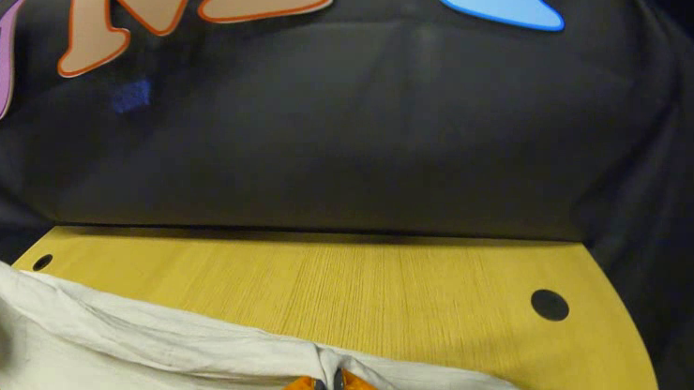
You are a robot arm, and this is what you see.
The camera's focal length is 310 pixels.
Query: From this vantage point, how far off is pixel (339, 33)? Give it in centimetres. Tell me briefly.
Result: In camera coordinates, pixel (339, 33) has a depth of 24.9 cm.
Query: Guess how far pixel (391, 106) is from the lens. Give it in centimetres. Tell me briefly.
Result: Pixel (391, 106) sits 28.7 cm from the camera.
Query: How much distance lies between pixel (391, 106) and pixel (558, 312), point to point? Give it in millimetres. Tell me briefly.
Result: The distance of pixel (391, 106) from pixel (558, 312) is about 309 mm.
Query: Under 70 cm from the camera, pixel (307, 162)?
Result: Yes
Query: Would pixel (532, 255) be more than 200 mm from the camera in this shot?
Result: Yes
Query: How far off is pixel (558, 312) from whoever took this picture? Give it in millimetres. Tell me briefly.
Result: Measured from the camera, pixel (558, 312) is 251 mm away.
